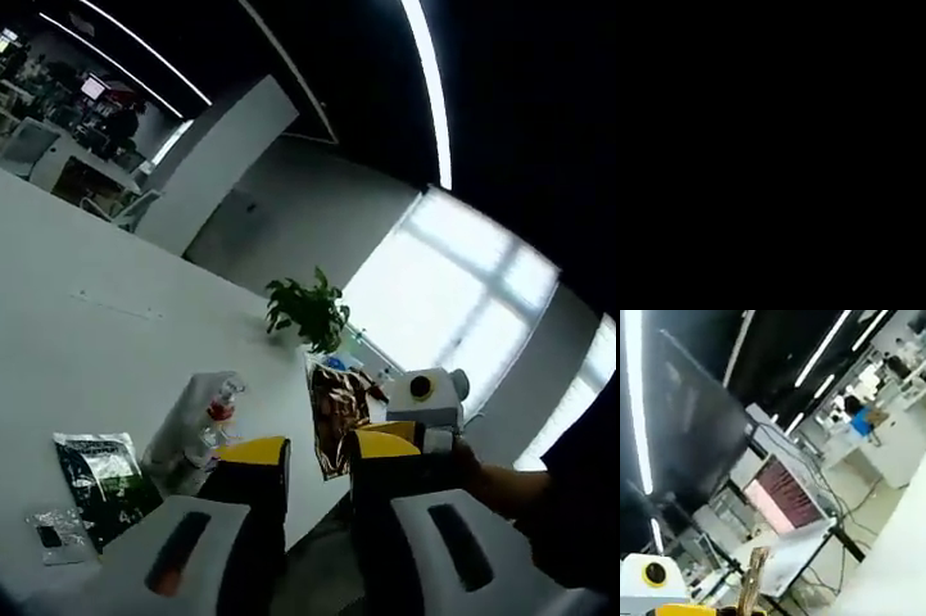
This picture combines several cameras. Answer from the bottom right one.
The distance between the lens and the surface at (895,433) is 264 centimetres.
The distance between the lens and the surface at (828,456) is 400 centimetres.
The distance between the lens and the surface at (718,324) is 302 centimetres.
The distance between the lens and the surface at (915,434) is 249 centimetres.
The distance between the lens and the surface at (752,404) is 532 centimetres.
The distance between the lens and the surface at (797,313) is 384 centimetres.
